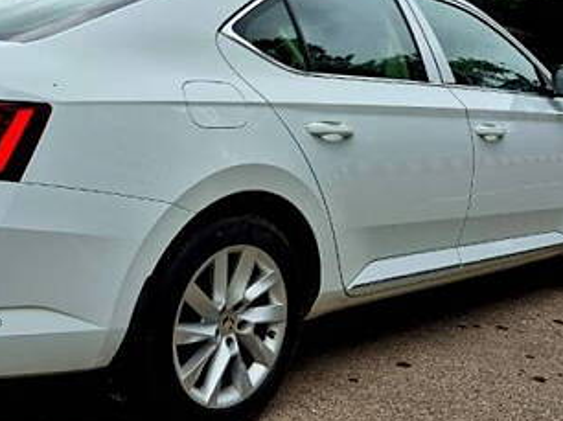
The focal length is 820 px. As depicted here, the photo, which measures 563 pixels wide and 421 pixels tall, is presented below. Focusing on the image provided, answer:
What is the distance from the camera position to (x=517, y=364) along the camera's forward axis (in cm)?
327

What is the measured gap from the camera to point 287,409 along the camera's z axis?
2.68m

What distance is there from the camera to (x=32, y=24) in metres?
2.19

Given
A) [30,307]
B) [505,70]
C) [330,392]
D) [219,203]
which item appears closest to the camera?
[30,307]

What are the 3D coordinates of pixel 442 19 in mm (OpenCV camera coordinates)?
(643, -775, 3350)

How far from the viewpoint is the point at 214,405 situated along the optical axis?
2.37 metres

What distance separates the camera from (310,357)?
3.16 m

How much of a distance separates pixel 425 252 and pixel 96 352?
4.85ft

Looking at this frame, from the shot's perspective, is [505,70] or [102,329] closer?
[102,329]

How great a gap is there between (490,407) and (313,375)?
58 centimetres

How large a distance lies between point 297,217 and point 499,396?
99 centimetres

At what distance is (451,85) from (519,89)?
622mm

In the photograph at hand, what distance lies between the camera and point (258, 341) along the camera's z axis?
2484 mm

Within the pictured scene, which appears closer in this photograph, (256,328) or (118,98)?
(118,98)

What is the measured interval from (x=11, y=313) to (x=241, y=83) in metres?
0.93

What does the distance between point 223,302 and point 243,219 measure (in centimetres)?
24

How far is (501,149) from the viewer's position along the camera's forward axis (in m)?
3.40

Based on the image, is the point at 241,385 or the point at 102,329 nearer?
the point at 102,329

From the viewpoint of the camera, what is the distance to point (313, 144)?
2.52m

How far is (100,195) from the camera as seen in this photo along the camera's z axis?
1.94 m

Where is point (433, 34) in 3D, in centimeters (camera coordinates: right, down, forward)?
(59, -69, 324)

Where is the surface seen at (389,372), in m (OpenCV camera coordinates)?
(0.38, 0.57, 3.08)

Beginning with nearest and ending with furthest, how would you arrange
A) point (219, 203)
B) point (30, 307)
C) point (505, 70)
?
point (30, 307) → point (219, 203) → point (505, 70)
